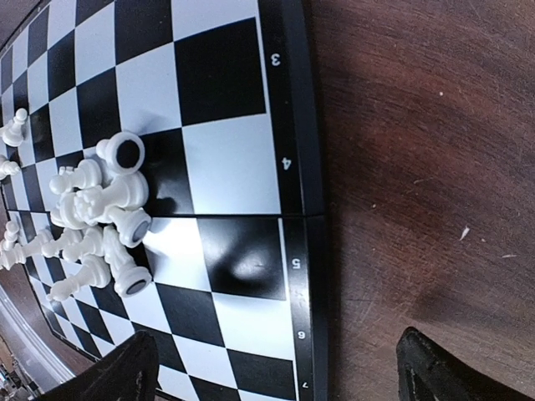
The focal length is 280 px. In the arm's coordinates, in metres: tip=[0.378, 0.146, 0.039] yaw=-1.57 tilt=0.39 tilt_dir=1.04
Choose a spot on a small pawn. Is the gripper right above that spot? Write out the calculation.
Small pawn: at (92, 246)
Going straight down, the gripper lands at: (286, 331)
Gap right in the picture ≈ -0.094 m
Gap up in the picture ≈ 0.027 m
Picture right, in the arm's axes = (cos(yaw), sin(yaw)) = (cos(-1.57), sin(-1.57)) = (0.001, -1.000)
Picture up, in the arm's axes = (-sin(yaw), cos(yaw)) = (1.000, 0.001)
Move = gap right × picture right + gap up × picture up = -0.094 × (0.001, -1.000) + 0.027 × (1.000, 0.001) = (0.027, 0.094) m
New position = tip + move = (0.378, 0.146) + (0.027, 0.094) = (0.405, 0.240) m
Length of the move = √(0.027² + 0.094²) = 0.098 m
Lined up (within 0.02 m)? 0.098 ≥ 0.02, so no
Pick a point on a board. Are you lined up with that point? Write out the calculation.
Board: at (206, 79)
Going straight down, the gripper lands at: (286, 331)
Gap right in the picture ≈ -0.024 m
Gap up in the picture ≈ 0.093 m
Picture right, in the arm's axes = (cos(yaw), sin(yaw)) = (cos(-1.57), sin(-1.57)) = (0.001, -1.000)
Picture up, in the arm's axes = (-sin(yaw), cos(yaw)) = (1.000, 0.001)
Move = gap right × picture right + gap up × picture up = -0.024 × (0.001, -1.000) + 0.093 × (1.000, 0.001) = (0.093, 0.024) m
New position = tip + move = (0.378, 0.146) + (0.093, 0.024) = (0.471, 0.170) m
Length of the move = √(0.093² + 0.024²) = 0.096 m
Lined up (within 0.02 m)? 0.096 ≥ 0.02, so no
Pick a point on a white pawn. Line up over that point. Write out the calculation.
White pawn: at (86, 175)
Going straight down, the gripper lands at: (286, 331)
Gap right in the picture ≈ -0.087 m
Gap up in the picture ≈ 0.062 m
Picture right, in the arm's axes = (cos(yaw), sin(yaw)) = (cos(-1.57), sin(-1.57)) = (0.001, -1.000)
Picture up, in the arm's axes = (-sin(yaw), cos(yaw)) = (1.000, 0.001)
Move = gap right × picture right + gap up × picture up = -0.087 × (0.001, -1.000) + 0.062 × (1.000, 0.001) = (0.062, 0.087) m
New position = tip + move = (0.378, 0.146) + (0.062, 0.087) = (0.440, 0.233) m
Length of the move = √(0.062² + 0.087²) = 0.107 m
Lined up already (within 0.02 m)? 0.107 ≥ 0.02, so no
